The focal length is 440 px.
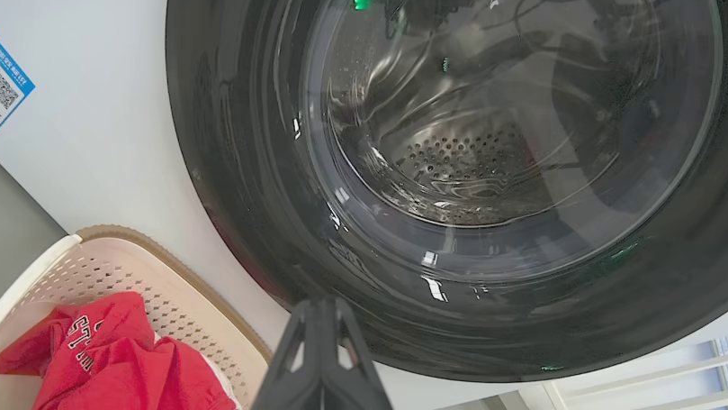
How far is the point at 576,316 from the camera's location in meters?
0.365

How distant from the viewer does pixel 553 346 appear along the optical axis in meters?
0.374

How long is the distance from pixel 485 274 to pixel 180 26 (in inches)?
12.11

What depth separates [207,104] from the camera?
31.5 cm

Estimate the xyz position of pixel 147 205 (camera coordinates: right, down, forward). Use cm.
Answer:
(-20.6, 0.0, 40.5)

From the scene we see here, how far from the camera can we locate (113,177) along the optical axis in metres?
0.395

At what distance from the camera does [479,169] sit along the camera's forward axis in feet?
1.253

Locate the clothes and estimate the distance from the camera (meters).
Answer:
(119, 407), 0.320 meters

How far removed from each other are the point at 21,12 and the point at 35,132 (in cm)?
10.6

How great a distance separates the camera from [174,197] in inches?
15.58

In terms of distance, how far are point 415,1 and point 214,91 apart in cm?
15.5

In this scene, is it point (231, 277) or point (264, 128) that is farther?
point (231, 277)

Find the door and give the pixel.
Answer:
(524, 146)

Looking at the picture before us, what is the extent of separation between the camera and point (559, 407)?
1.228 metres

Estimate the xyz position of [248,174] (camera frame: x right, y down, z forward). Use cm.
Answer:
(-9.0, -2.3, 34.1)

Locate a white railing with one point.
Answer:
(704,407)

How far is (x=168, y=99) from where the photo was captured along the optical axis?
32.1 cm

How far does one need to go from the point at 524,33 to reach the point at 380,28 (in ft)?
0.334

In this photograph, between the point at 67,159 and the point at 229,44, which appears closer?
the point at 229,44
